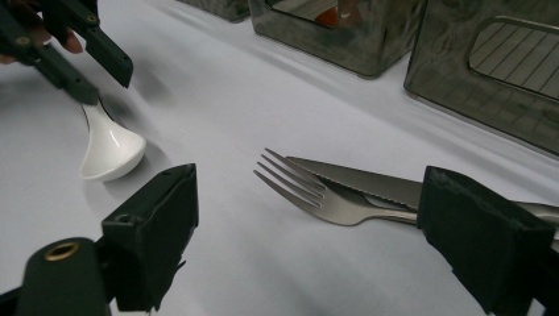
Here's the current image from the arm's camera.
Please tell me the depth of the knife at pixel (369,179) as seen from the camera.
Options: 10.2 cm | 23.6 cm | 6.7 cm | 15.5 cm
15.5 cm
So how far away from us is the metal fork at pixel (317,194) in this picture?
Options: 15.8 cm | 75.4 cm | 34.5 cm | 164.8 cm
15.8 cm
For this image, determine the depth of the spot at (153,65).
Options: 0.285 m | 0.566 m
0.285 m
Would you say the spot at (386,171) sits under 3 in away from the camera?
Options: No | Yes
No
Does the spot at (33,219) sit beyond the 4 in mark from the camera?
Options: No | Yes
Yes
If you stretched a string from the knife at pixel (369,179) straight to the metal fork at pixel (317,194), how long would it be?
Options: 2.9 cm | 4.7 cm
2.9 cm
